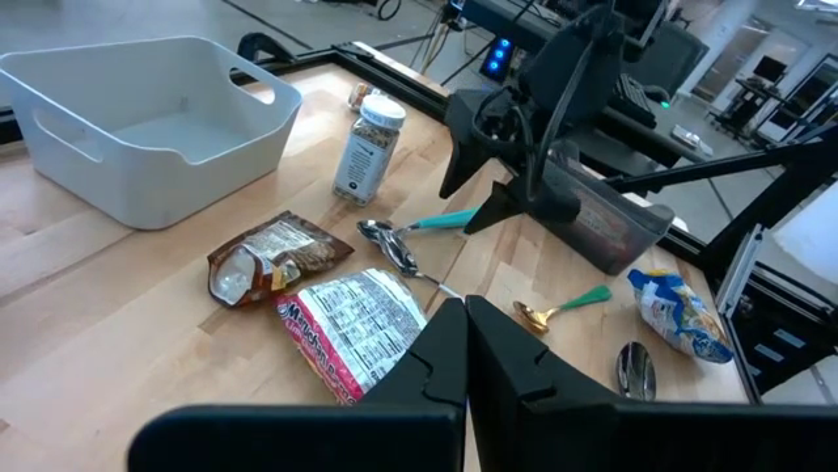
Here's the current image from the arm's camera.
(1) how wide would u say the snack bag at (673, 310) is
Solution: The snack bag at (673, 310): about 2.1 in.
